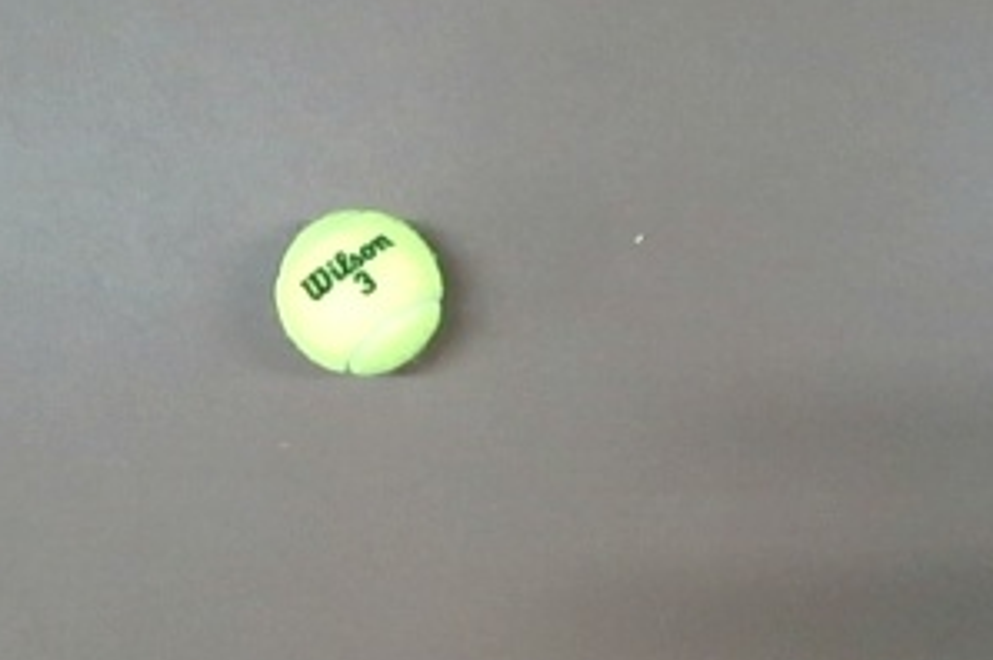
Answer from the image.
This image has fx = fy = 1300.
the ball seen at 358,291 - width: 7 centimetres.
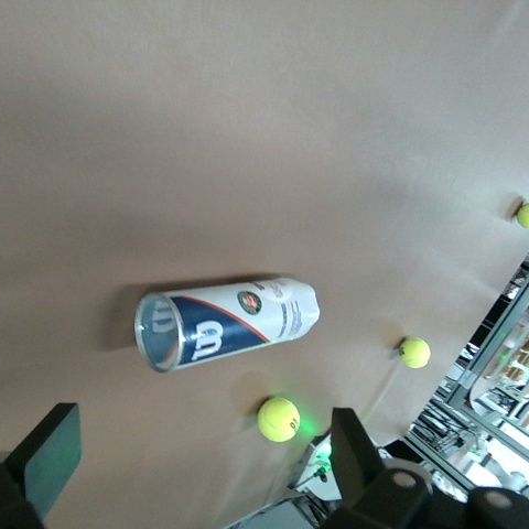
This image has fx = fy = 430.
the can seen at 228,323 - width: 7 centimetres.
